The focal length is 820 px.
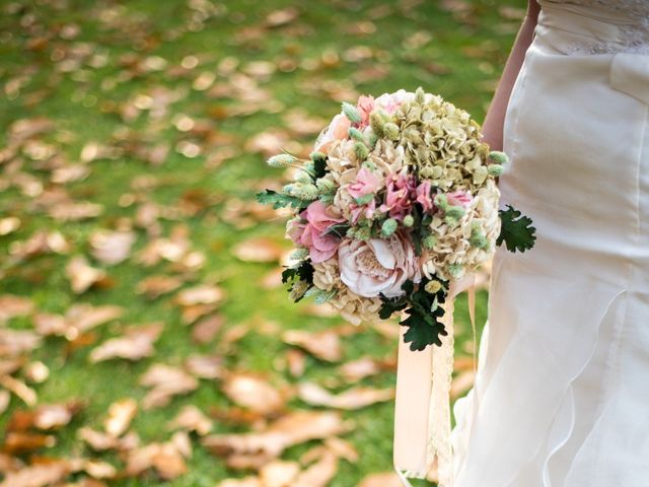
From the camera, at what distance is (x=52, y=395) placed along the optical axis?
2.65 metres

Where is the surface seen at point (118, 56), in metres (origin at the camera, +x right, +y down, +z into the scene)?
(-1.22, -1.10, 4.83)

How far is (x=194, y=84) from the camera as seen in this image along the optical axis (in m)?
4.45

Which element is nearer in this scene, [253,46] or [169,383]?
[169,383]

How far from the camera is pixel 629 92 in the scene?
4.64ft

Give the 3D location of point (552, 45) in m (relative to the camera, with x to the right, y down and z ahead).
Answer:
(0.42, -0.37, 1.53)

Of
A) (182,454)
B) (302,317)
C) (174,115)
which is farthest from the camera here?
(174,115)

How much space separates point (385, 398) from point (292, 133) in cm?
169

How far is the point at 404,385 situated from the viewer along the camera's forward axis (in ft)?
5.53

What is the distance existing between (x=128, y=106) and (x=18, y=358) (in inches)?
74.2

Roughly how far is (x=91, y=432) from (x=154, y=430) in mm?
191

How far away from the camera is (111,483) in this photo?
2328 millimetres

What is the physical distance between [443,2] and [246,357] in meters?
3.21

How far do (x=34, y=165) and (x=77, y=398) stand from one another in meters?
1.57

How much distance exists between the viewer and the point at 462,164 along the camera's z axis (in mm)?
1329

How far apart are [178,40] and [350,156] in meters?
3.89

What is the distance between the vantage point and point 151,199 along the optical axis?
3.55 metres

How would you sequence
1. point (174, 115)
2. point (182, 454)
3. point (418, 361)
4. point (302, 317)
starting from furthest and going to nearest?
1. point (174, 115)
2. point (302, 317)
3. point (182, 454)
4. point (418, 361)

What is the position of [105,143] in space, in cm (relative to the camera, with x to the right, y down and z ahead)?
(-107, -49, 400)

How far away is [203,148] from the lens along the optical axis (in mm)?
3889

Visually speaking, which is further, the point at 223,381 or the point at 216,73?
the point at 216,73

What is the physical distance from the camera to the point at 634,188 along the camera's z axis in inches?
56.5
